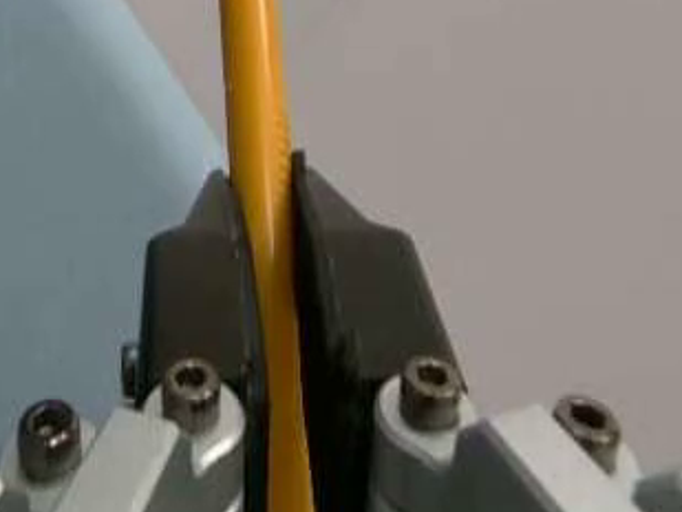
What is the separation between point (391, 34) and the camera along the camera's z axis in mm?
650

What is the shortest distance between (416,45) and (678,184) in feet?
0.744

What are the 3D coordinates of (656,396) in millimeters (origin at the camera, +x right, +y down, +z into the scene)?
(250, 85, 644)

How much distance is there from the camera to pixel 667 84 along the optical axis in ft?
2.116

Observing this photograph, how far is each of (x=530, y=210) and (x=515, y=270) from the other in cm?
4.0

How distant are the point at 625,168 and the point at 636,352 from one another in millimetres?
113

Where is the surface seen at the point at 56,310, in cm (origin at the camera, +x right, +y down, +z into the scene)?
(-24.6, 3.6, 59.1)

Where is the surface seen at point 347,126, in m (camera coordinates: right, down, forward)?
(0.004, -0.087, 0.653)

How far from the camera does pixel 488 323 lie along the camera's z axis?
0.650 meters

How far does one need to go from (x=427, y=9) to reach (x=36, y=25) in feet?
1.135

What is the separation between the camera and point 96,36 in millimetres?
611

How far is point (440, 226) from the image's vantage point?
0.651 meters

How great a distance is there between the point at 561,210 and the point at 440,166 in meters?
0.102

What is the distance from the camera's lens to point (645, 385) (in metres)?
0.645

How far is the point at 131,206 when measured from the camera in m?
0.595

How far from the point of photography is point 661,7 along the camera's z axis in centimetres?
64.5

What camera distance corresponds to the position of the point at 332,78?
25.67 inches

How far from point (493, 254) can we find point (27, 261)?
40.4cm
